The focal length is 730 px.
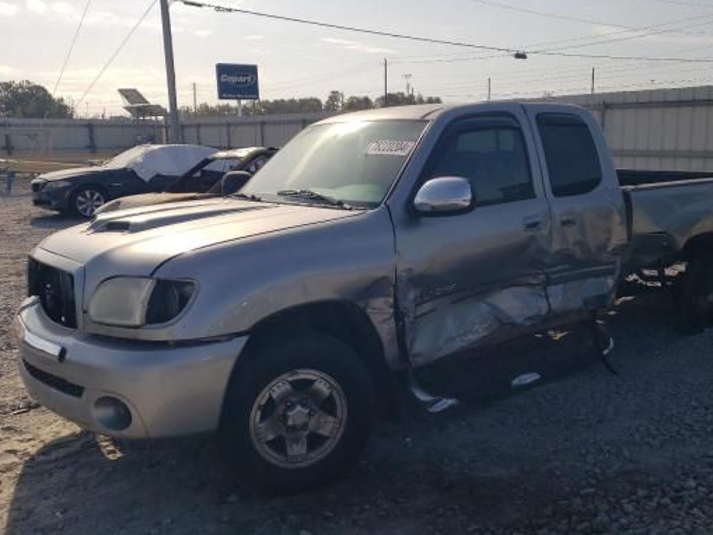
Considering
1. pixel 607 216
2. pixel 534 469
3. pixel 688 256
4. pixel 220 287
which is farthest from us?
pixel 688 256

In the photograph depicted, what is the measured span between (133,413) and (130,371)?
0.67 ft

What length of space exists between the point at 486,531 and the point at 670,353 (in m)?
3.25

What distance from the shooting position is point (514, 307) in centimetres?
458

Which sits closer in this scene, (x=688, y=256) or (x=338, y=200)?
(x=338, y=200)

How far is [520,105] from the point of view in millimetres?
4984

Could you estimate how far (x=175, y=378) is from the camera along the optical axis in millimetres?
3305

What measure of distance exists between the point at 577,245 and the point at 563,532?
2180 mm

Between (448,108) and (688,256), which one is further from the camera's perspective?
(688,256)

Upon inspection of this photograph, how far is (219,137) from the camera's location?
33.2 metres

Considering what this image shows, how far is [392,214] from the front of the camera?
402 cm

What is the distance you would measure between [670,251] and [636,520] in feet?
9.92

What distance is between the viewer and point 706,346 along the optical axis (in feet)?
19.9

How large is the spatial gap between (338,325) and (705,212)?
12.4ft

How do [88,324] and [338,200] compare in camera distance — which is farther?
[338,200]

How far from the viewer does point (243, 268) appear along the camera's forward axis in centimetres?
348

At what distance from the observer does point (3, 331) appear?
23.3ft

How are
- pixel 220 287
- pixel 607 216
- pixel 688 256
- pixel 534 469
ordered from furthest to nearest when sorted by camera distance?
pixel 688 256
pixel 607 216
pixel 534 469
pixel 220 287

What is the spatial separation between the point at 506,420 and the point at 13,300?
20.2 ft

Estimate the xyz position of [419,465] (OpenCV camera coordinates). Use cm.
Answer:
(36, 114, 413)

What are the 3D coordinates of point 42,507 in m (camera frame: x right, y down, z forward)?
(-1.63, 1.25, 3.83)

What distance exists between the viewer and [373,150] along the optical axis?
4.51 m

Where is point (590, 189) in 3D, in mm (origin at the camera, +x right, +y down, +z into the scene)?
(1671, -556, 5124)
